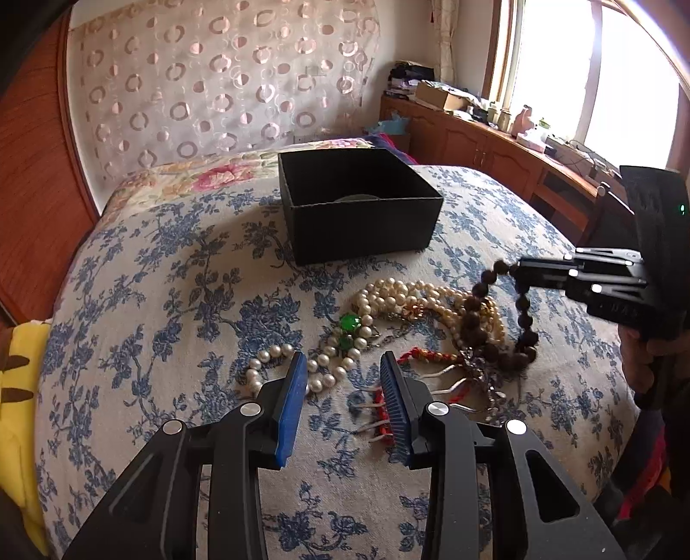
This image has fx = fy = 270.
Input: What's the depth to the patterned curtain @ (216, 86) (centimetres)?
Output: 127 centimetres
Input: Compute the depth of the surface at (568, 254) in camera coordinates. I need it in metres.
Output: 0.28 metres
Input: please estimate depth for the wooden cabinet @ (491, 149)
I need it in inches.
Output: 45 inches
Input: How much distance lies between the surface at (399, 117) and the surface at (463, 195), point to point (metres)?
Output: 1.82 metres
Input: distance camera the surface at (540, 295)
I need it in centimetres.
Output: 22 centimetres
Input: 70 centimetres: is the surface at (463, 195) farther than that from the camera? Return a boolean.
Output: false
